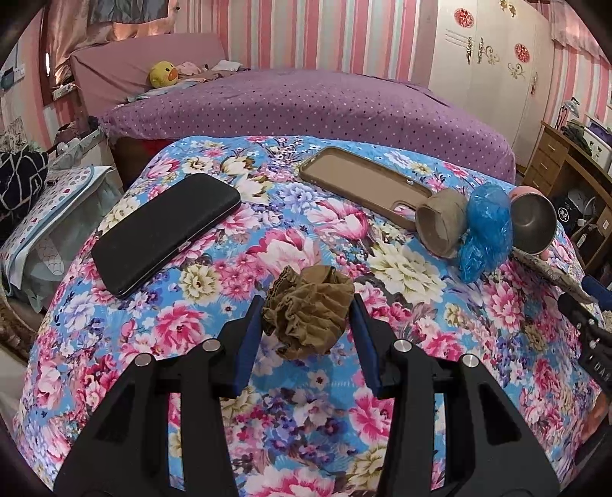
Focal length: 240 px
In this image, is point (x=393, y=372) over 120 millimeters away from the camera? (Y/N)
N
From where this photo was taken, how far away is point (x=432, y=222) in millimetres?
187
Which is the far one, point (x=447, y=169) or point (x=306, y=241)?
point (x=447, y=169)
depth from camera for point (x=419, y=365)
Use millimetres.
62
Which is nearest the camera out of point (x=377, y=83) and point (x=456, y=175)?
point (x=456, y=175)
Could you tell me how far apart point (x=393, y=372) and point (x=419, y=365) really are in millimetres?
9
